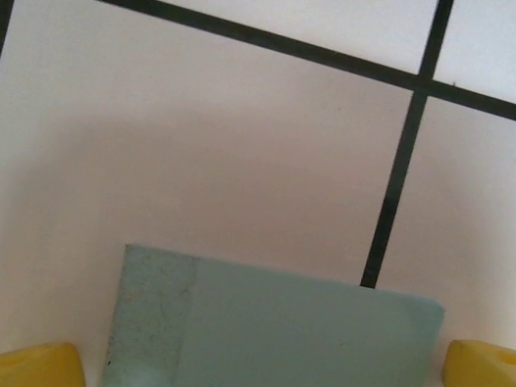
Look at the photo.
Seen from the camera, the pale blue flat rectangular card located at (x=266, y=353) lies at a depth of 4 inches.
